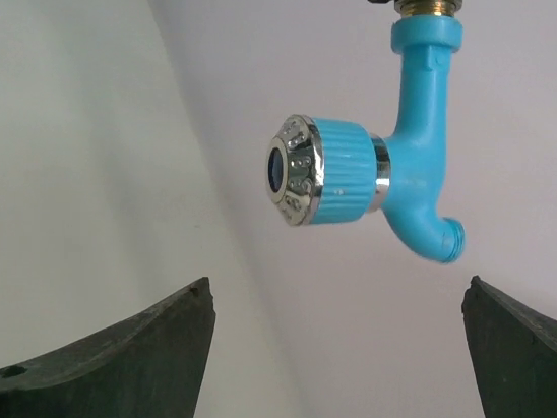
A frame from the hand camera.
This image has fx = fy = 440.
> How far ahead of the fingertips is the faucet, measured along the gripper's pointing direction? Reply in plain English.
Roughly 3.0cm ahead of the tips.
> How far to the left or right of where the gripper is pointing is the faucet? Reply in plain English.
It's 0.2cm to the right.
